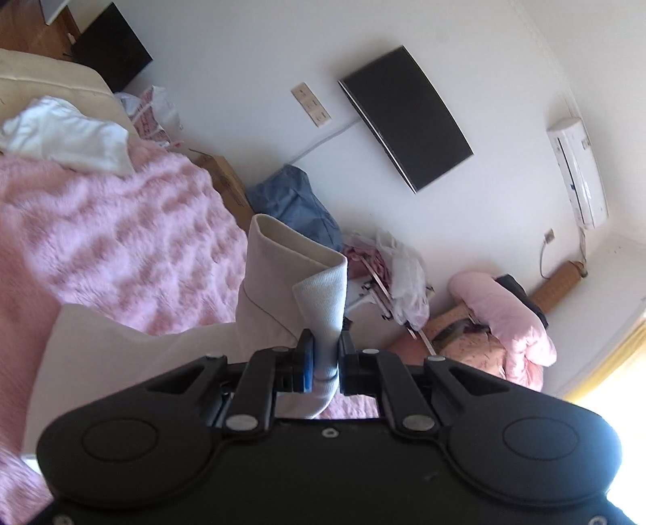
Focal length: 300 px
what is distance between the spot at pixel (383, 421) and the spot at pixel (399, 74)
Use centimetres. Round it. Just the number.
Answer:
170
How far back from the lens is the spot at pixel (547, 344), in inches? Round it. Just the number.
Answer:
50
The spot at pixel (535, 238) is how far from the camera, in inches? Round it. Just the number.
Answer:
71
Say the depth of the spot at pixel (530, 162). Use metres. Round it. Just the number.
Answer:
1.62
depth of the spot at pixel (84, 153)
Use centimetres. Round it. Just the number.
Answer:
39
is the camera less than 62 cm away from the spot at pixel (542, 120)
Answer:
no
